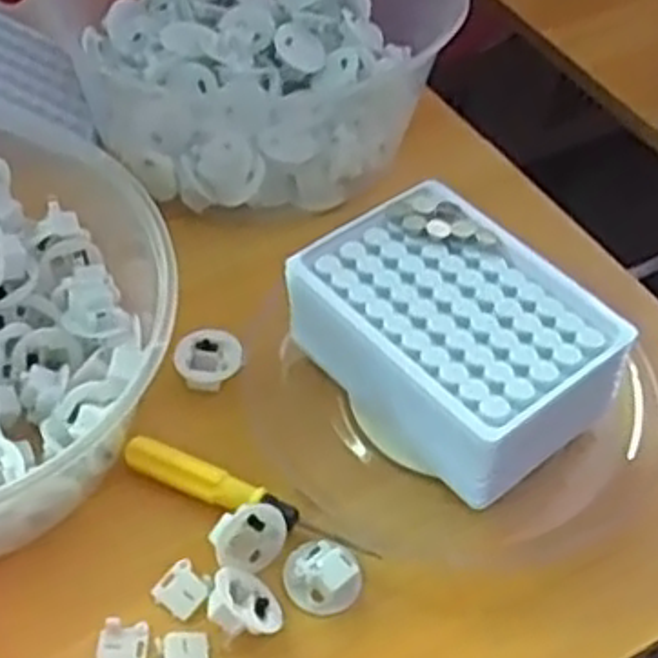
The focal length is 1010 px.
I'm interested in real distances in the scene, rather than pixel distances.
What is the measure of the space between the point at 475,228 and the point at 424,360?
0.084m

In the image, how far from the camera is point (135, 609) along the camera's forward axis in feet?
1.355

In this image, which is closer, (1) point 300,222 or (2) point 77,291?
(2) point 77,291

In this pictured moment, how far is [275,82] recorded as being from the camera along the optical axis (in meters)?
0.584

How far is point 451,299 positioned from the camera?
0.459 m

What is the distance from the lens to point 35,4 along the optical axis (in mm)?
619

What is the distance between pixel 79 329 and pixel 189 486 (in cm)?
9.3

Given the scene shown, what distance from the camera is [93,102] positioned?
22.31 inches

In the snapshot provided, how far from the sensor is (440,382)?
16.74 inches

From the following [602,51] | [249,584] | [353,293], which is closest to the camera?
[249,584]

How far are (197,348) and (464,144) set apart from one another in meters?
0.232

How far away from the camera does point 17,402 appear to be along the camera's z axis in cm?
45.3

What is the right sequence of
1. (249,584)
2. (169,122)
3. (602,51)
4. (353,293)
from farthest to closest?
(602,51), (169,122), (353,293), (249,584)

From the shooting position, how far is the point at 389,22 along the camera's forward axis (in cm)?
63.5

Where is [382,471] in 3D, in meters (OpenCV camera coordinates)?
(0.024, 0.065, 0.460)

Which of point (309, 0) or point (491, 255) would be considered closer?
point (491, 255)

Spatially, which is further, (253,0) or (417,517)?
(253,0)

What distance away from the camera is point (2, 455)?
1.343 ft

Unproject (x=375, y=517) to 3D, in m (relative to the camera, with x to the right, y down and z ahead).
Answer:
(0.020, 0.082, 0.441)

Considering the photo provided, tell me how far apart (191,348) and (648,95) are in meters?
0.649

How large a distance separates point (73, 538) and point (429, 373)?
0.171m

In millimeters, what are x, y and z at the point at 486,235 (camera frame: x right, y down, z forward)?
(73, -44, 483)

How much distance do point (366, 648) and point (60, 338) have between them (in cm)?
20.3
